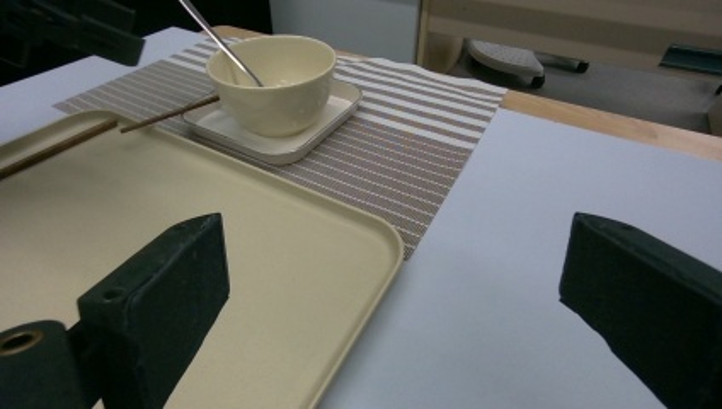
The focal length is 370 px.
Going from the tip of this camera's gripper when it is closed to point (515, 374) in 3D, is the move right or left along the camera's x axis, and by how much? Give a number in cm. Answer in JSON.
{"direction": "right", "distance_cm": 7.7}

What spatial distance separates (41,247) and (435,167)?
1.028ft

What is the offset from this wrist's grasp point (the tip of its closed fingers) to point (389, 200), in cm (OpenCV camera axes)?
(1.5, -0.9, 19.4)

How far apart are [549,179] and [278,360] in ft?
0.875

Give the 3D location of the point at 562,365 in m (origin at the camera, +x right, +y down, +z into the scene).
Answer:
(0.114, 0.092, 0.208)

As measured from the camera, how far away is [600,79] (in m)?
1.805

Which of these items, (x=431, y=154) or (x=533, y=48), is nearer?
(x=431, y=154)

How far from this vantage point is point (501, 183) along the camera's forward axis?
1.056 ft

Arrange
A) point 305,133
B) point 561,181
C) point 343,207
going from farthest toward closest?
point 305,133, point 561,181, point 343,207

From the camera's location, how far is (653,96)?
1684mm

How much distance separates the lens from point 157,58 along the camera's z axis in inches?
20.36

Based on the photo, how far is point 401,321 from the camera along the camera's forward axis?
228 mm

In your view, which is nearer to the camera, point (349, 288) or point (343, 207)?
point (349, 288)

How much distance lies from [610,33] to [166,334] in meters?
1.491

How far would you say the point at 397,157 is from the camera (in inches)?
13.71

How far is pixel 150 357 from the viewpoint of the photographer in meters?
0.061

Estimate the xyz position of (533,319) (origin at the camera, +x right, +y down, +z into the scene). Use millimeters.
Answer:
(107, 72, 229)

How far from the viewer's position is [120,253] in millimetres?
261

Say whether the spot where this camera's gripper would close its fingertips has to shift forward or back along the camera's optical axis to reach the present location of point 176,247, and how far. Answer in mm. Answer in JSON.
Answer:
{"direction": "back", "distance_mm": 41}

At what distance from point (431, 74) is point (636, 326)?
1.487 feet

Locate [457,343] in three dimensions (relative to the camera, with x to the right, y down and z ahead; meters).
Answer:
(0.057, 0.082, 0.217)

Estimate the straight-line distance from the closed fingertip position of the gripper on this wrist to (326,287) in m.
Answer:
0.142

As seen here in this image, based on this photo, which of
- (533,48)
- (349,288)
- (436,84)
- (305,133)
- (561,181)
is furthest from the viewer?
(533,48)

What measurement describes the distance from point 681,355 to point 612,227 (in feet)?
0.086

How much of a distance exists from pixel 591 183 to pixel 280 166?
276mm

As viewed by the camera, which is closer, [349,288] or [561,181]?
[349,288]

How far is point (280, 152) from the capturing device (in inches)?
13.76
